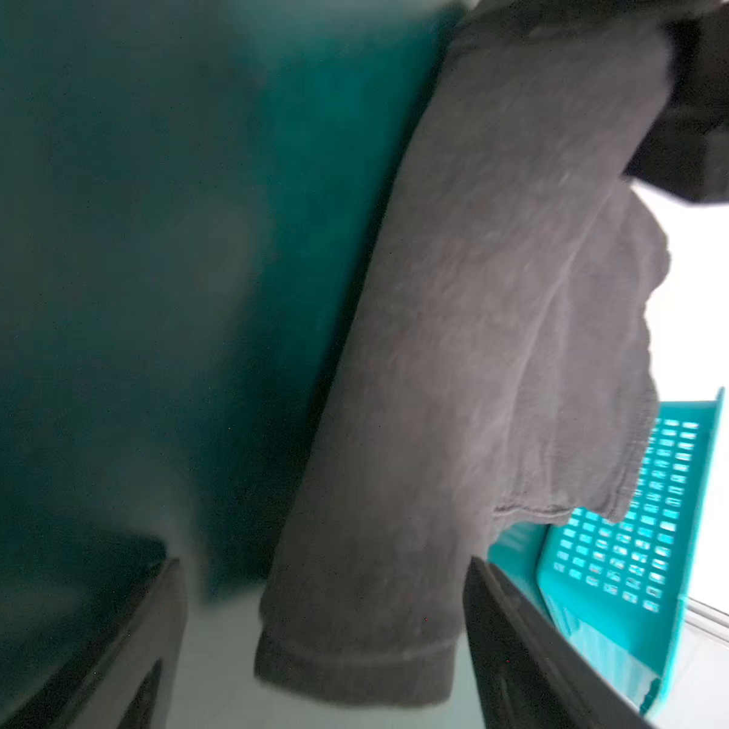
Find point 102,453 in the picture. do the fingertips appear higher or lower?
lower
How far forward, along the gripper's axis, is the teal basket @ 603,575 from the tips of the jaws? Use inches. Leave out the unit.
6.7
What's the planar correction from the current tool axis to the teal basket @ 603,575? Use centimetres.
right: 24.7, down: 21.6
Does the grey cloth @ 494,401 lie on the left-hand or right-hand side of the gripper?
right
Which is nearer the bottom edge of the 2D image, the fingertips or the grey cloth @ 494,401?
the fingertips
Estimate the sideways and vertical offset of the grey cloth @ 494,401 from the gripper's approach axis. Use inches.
right: 2.0, up: 1.2
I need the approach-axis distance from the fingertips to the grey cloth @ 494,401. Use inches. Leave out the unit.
1.3
